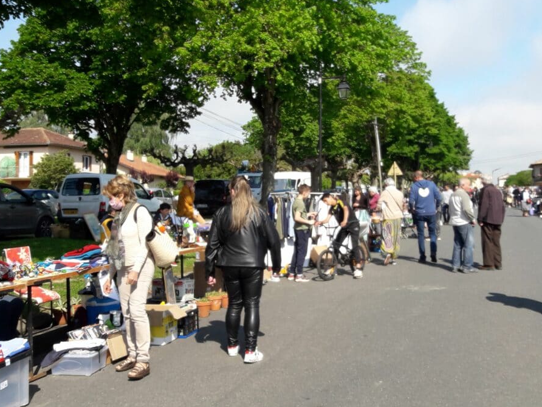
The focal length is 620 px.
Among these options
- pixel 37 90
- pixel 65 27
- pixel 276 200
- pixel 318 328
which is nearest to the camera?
pixel 318 328

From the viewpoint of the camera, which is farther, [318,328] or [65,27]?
[65,27]

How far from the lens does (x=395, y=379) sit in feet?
17.8

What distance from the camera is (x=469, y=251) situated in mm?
12509

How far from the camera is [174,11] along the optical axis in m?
14.7

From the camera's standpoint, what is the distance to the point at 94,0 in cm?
1553

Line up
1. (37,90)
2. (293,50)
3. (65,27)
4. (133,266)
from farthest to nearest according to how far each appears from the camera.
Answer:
(37,90) → (293,50) → (65,27) → (133,266)

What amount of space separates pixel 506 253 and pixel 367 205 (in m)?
3.76

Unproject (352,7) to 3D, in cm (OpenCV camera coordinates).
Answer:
(319, -764, 2448)

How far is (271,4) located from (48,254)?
1294 centimetres

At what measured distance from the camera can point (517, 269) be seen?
12.6 metres

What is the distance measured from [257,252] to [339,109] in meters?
28.2

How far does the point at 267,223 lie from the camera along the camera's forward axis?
6.42 m

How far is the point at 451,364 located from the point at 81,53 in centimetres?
2857

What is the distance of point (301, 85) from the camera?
1041 inches

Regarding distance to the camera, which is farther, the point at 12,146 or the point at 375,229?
the point at 12,146

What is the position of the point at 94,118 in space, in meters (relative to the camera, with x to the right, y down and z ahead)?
(-9.19, -4.40, 32.32)

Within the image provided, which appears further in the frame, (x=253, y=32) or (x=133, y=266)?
(x=253, y=32)

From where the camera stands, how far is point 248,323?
6.19 m

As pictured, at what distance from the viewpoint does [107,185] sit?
6.34 metres

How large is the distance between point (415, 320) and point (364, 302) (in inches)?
62.7

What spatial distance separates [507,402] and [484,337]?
2153 mm

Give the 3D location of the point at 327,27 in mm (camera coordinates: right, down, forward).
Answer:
(2154, -6755, 23995)
